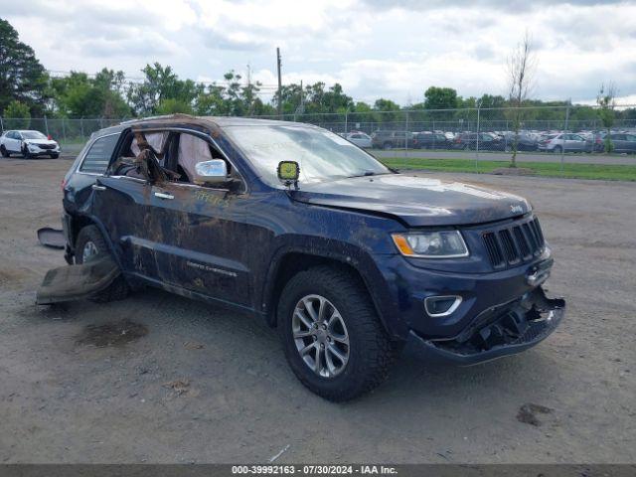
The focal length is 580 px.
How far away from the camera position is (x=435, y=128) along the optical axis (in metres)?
26.7

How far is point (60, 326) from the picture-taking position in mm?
5199

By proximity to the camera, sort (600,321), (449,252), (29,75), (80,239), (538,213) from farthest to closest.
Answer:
(29,75), (538,213), (80,239), (600,321), (449,252)

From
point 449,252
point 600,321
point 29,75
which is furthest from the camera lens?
point 29,75

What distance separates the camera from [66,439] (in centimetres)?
335

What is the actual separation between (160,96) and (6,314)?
188 ft

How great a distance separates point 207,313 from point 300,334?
6.23 feet

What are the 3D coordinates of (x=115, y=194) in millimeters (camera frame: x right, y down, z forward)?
(-1892, -414, 5387)

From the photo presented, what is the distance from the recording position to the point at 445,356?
10.9 feet

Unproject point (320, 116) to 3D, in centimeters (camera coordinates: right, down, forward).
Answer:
(12, -612, 2895)

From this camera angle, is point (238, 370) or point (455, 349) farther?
point (238, 370)

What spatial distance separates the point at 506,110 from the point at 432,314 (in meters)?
21.9

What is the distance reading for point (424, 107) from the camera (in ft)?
205

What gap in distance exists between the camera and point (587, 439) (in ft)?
10.7

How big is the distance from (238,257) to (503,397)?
2.05 metres

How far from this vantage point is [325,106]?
62.1 metres

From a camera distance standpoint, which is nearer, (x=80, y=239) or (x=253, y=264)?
(x=253, y=264)

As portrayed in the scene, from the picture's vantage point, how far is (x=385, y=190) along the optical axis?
4.02 meters

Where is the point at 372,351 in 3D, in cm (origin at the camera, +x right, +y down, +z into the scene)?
(32, 67, 344)

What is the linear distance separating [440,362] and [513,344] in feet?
1.78

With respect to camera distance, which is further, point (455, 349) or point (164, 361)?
point (164, 361)

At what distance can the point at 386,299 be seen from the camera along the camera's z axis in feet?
11.0

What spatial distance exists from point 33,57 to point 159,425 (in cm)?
7168
